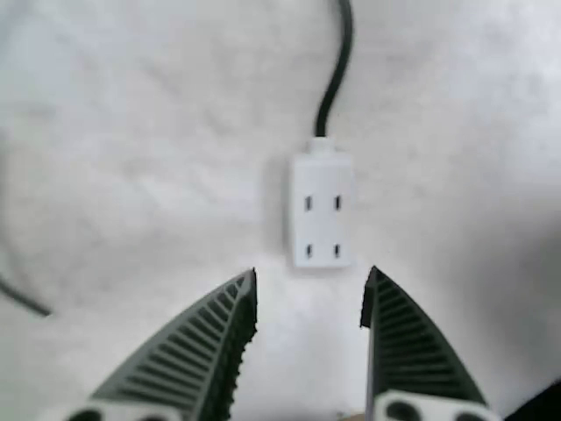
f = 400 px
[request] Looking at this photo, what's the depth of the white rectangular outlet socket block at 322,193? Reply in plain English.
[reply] The depth is 0.180 metres.
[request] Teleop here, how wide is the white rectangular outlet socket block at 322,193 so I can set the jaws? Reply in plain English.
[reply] I'd estimate 0.029 metres.
